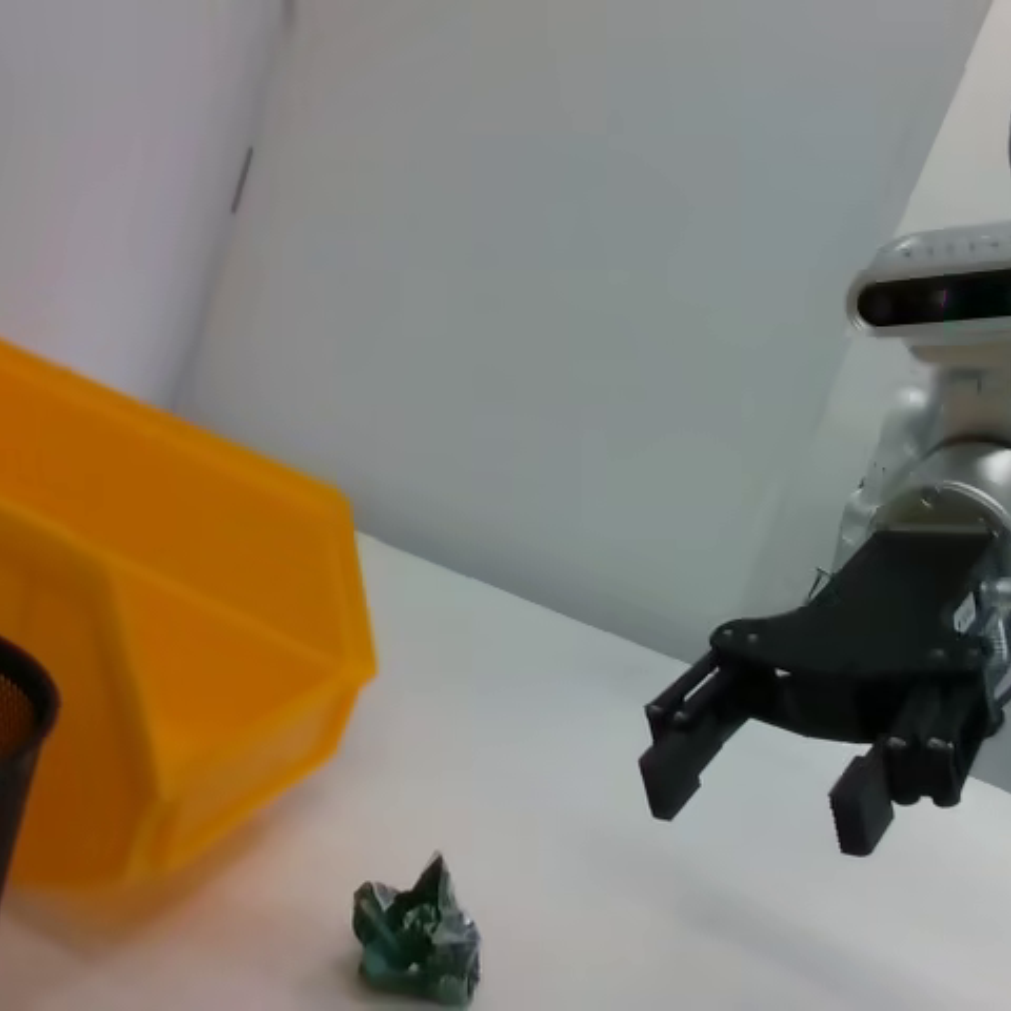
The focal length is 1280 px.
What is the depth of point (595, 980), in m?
0.458
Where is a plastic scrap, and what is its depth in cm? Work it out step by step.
Pixel: (418, 942)
Edges: (359, 967), (472, 922)
Size in the image = sqrt((472 - 359)^2 + (967 - 922)^2) = 122 px
Actual size ≈ 3.8 cm
Depth = focal length * actual size / size in the image = 1280 * 3.8 / 122 = 39.9 cm
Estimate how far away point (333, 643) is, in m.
0.486
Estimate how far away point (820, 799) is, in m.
0.680
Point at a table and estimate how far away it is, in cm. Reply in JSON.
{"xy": [563, 799], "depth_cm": 58.0}
